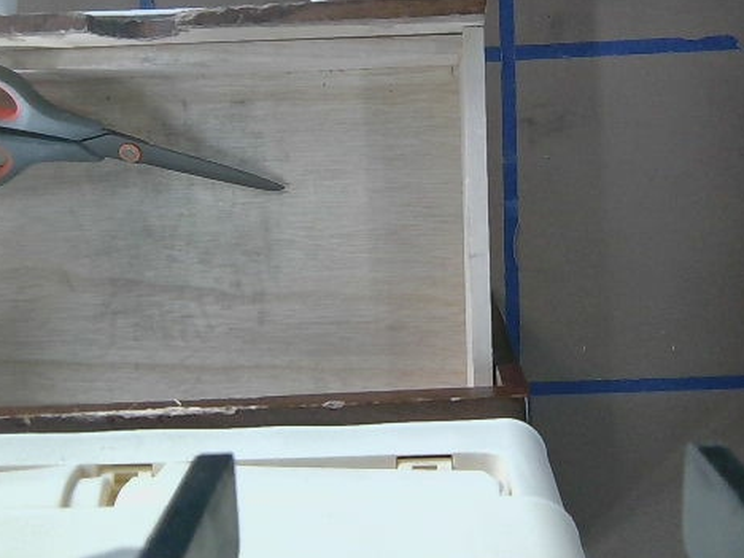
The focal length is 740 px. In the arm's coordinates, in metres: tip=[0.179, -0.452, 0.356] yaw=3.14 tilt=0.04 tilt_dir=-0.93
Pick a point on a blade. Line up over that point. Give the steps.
Blade: pixel (113, 145)
Where the gripper would land: (437, 272)
Offset right in the picture ≈ -0.165 m
Offset up in the picture ≈ 0.073 m
Picture right, in the arm's axes = (cos(yaw), sin(yaw)) = (cos(3.14), sin(3.14)) = (-1.000, 0.002)
Picture up, in the arm's axes = (-sin(yaw), cos(yaw)) = (-0.002, -1.000)
Move = offset right · picture right + offset up · picture up = -0.165 · (-1.000, 0.002) + 0.073 · (-0.002, -1.000) = (0.165, -0.073) m
Target = tip + move = (0.179, -0.452) + (0.165, -0.073) = (0.344, -0.525) m
Distance to move = √(0.165² + (-0.073)²) = 0.180 m
Lined up to begin with (within 0.02 m)? 0.180 ≥ 0.02, so no
